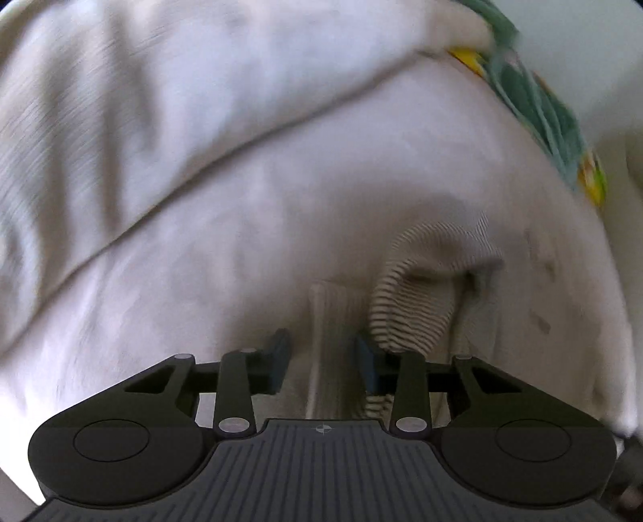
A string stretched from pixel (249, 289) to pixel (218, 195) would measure 7.3 cm.
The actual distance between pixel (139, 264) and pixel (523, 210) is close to 51.1 cm.
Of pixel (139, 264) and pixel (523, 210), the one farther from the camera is pixel (523, 210).
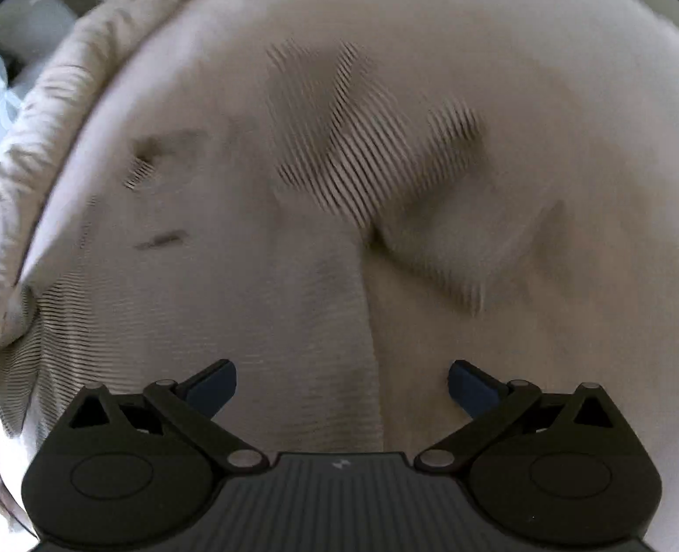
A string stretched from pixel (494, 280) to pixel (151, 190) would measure 29.0 cm.
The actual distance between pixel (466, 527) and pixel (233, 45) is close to 50.8 cm.
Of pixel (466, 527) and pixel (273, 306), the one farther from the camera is pixel (273, 306).
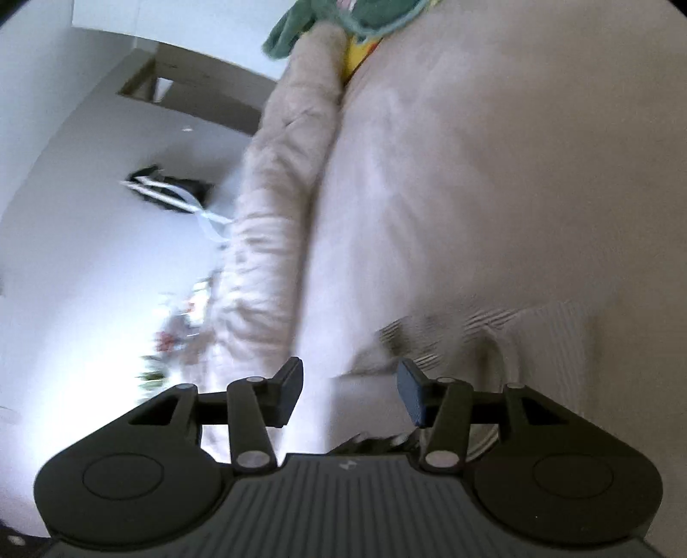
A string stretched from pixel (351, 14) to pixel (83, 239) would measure 217.7 cm.
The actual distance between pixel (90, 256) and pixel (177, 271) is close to 67.9 cm.
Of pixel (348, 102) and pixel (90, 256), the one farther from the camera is pixel (90, 256).
